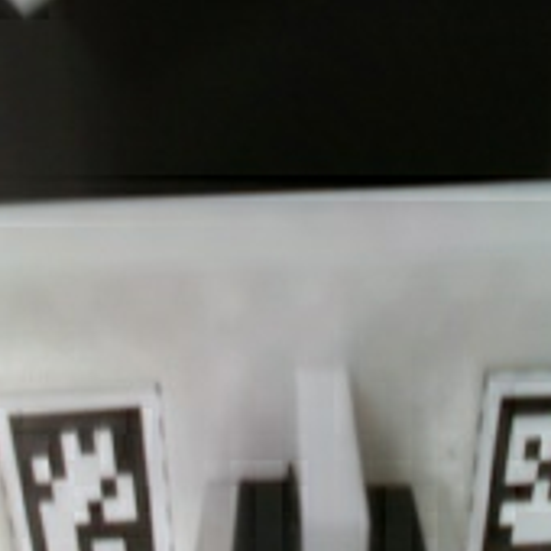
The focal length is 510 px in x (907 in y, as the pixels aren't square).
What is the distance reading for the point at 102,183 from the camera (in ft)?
0.385

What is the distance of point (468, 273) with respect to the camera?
0.335 feet

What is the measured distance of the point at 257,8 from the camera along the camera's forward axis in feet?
0.357

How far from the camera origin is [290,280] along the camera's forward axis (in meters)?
0.103

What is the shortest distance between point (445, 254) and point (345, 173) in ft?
0.087

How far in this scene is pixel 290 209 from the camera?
9.9 centimetres

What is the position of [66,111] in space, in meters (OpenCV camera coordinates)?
(-0.046, -0.020, 0.114)

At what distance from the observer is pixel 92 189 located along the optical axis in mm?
118

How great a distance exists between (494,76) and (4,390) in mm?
112

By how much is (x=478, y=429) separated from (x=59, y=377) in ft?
0.290

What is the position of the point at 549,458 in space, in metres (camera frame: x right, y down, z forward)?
(0.060, 0.023, 0.112)

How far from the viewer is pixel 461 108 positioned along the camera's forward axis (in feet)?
0.376

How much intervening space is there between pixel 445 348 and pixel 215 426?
1.94 inches

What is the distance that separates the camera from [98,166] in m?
0.117

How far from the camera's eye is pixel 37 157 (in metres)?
0.116

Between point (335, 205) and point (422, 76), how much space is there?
0.031 meters

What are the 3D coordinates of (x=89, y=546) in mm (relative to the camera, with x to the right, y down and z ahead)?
(-42, 34, 118)

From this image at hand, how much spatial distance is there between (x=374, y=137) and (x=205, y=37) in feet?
0.130
